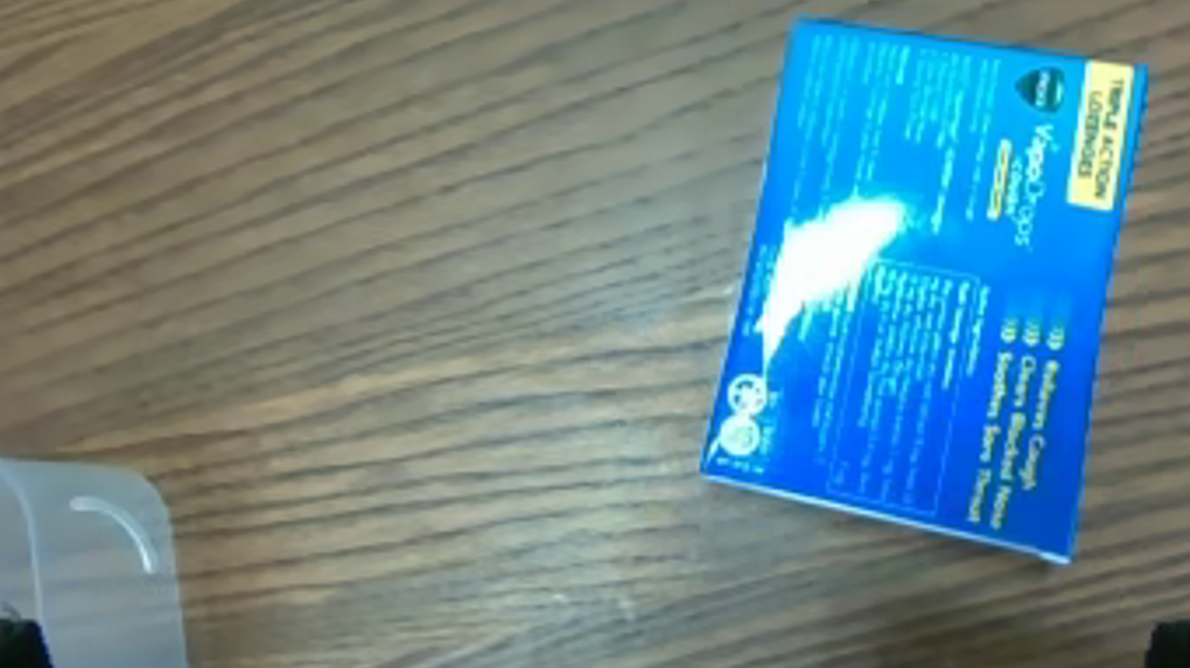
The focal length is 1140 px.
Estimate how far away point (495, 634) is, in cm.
28.9
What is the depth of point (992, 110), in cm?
26.3
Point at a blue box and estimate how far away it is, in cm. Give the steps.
Position in the image: (932, 299)
Edge pixels: (885, 520), (963, 44)
Apparent span = √((963 - 885)² + (520 - 44)²) = 482 px
Actual span ≈ 11.3 cm
Depth = focal length · actual span / apparent span = 1140 · 11.3 / 482 = 26.7 cm
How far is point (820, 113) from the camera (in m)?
0.27
